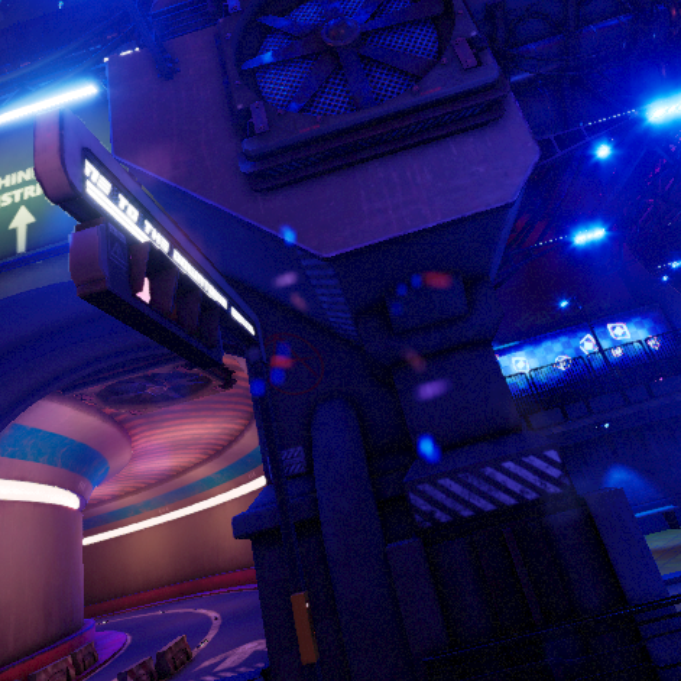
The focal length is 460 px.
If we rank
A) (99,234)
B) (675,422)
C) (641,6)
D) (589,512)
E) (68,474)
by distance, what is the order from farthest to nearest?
(68,474) > (675,422) > (641,6) > (589,512) > (99,234)

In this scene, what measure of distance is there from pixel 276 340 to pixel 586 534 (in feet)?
27.1

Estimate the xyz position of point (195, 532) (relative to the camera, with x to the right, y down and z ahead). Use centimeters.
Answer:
(-1519, 2018, 4956)

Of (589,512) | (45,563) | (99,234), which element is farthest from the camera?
(45,563)

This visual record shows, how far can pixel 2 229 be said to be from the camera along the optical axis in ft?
48.0

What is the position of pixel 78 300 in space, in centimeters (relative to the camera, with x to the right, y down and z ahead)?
(-870, -136, 1551)

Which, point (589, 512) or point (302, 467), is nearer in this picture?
point (589, 512)

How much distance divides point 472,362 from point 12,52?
50638mm

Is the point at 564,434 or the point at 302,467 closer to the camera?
the point at 302,467

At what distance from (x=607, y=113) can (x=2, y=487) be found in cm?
2668

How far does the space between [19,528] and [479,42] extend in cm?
2547

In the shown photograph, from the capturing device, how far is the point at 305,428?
11.7 m

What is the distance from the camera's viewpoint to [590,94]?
34.8 feet

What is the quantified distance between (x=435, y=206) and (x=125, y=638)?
3211 centimetres

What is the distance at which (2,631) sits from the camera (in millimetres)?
19115

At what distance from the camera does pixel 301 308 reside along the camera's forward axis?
1193cm

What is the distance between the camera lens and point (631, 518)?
24.2 feet

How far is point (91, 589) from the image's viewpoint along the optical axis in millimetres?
53814

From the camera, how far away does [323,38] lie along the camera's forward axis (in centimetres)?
772

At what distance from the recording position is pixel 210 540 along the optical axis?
157ft

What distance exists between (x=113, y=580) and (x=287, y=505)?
57.3 meters

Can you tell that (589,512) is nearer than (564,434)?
Yes

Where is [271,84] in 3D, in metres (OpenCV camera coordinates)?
(-1.24, -4.57, 8.14)
